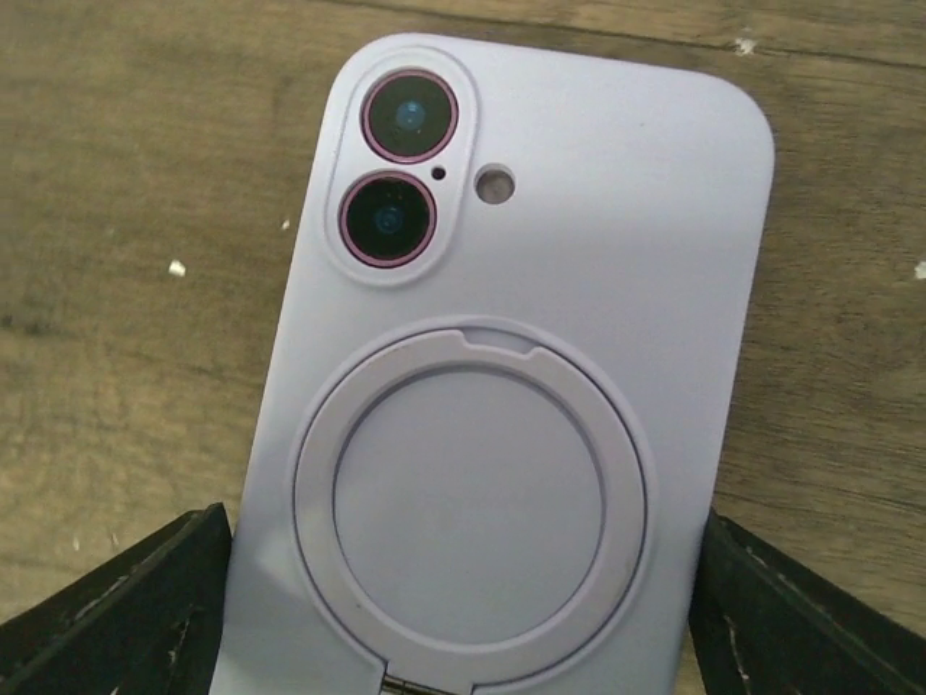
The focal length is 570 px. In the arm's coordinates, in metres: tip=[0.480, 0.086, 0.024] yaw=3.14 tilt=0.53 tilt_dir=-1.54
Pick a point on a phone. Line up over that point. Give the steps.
Phone: pixel (494, 419)
Spot straight below the gripper: (469, 551)
Offset right in the image ≈ 0.004 m
Offset up in the image ≈ 0.022 m
Image right, in the arm's axes = (cos(yaw), sin(yaw)) = (cos(3.14), sin(3.14)) = (-1.000, 0.002)
Image up, in the arm's axes = (-sin(yaw), cos(yaw)) = (-0.002, -1.000)
Move = offset right × image right + offset up × image up = 0.004 × (-1.000, 0.002) + 0.022 × (-0.002, -1.000) = (-0.004, -0.022) m
Goal = tip + move = (0.480, 0.086) + (-0.004, -0.022) = (0.476, 0.064) m
Length of the move = √((-0.004)² + (-0.022)²) = 0.022 m
Already lined up (within 0.02 m)? 0.022 ≥ 0.02, so no
